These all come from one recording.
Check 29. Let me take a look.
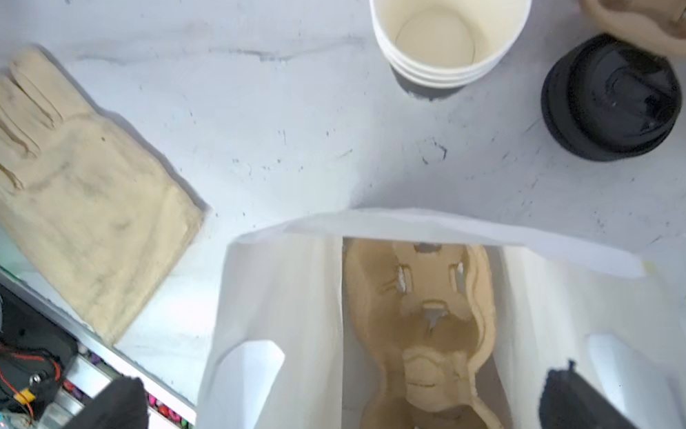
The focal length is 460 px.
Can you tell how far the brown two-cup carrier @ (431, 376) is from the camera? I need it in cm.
35.6 cm, roughly.
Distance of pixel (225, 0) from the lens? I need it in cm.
About 40.3 cm from the camera.
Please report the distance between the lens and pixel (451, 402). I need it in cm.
Around 35.8 cm.
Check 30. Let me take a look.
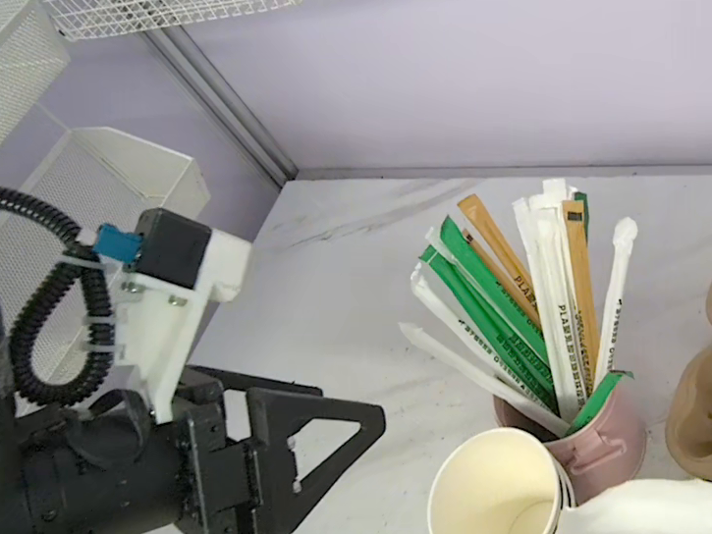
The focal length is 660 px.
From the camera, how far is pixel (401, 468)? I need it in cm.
It's 61.9 cm away.
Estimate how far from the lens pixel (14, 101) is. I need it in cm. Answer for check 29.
The camera is 41.5 cm from pixel (14, 101).
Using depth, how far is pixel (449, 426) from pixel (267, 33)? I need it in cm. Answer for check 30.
About 46.7 cm, straight-line.
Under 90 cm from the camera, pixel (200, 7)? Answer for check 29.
yep
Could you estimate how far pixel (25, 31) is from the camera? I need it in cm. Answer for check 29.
Roughly 42.5 cm.
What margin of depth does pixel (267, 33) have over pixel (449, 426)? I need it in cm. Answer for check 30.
20.9 cm.
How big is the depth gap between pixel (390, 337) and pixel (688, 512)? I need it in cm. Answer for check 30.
Something like 49.5 cm.
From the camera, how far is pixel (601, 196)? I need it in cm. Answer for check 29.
That's 37.1 cm.
